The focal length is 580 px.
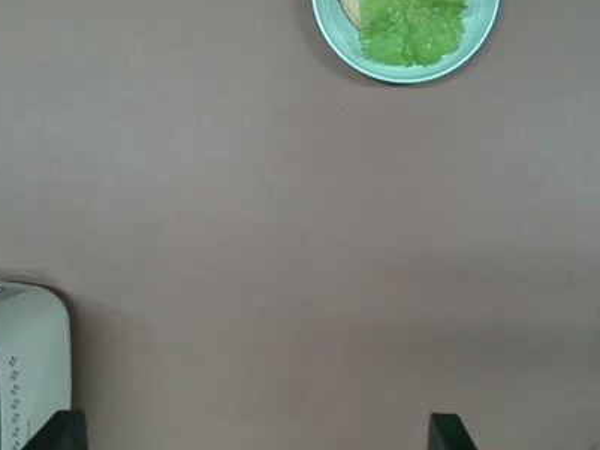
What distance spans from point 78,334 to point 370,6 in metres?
0.481

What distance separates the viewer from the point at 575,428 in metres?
0.663

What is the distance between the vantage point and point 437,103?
638 millimetres

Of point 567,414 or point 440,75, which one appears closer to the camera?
point 440,75

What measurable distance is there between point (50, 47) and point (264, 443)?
504 millimetres

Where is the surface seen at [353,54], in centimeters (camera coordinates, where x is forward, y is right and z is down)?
(62.2, 5.8, -18.3)

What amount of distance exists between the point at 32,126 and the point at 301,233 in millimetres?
321

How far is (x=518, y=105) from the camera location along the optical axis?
0.639 meters

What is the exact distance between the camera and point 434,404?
0.659m

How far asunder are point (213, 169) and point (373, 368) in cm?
28.7

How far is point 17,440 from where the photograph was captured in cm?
51.4

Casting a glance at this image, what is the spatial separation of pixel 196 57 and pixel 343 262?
277 mm

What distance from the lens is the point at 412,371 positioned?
2.154 feet

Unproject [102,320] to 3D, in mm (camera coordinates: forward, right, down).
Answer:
(651, -223, 108)

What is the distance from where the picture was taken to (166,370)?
0.655 m

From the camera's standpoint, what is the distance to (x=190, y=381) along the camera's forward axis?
65.6cm

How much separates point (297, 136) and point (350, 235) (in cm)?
12.4

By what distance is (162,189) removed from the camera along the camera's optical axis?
641 mm

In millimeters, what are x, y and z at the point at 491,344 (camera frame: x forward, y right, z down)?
(655, 216, 135)

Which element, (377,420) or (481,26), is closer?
(481,26)
